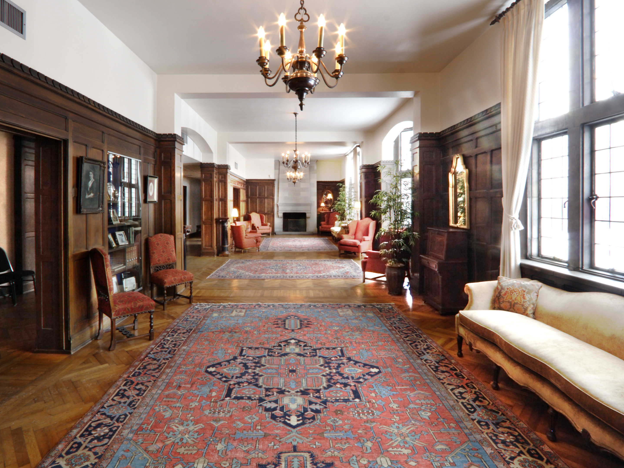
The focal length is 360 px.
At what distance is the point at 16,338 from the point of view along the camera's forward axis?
12.6ft

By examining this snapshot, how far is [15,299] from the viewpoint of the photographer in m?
5.22

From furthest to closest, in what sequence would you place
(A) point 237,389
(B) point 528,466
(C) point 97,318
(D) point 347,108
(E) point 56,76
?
1. (D) point 347,108
2. (C) point 97,318
3. (E) point 56,76
4. (A) point 237,389
5. (B) point 528,466

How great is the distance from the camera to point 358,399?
270 cm

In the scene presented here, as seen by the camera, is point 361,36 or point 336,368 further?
point 361,36

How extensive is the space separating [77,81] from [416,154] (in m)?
4.91

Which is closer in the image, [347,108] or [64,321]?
[64,321]

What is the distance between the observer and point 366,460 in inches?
80.7

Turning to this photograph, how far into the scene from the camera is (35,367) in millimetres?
3189

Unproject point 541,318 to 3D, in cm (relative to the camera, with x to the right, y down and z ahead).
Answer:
(204, 75, 321)

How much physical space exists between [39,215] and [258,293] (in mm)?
3319

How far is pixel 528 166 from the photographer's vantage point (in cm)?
381

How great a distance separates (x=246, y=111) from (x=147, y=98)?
3.16 metres

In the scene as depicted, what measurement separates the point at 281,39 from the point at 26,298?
5.72m

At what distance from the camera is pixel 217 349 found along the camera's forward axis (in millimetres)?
3617

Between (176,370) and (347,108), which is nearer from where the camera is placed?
(176,370)

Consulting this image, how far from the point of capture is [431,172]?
19.5 ft

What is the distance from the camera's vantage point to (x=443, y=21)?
426 cm

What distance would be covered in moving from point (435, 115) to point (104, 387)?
19.1ft

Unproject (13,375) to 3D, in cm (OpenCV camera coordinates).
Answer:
(-259, 123, 303)

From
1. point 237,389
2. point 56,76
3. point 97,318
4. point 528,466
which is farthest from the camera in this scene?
point 97,318

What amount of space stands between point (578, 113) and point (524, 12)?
4.05 ft

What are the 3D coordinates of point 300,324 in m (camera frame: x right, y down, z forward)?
(-0.15, 1.12, 4.40)
